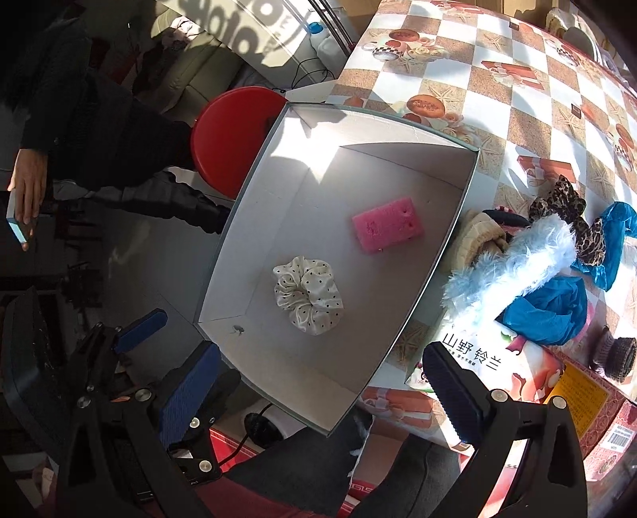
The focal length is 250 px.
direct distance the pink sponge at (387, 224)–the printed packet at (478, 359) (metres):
0.164
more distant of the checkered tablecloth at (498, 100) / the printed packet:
checkered tablecloth
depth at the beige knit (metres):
0.177
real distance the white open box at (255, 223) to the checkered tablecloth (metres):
0.369
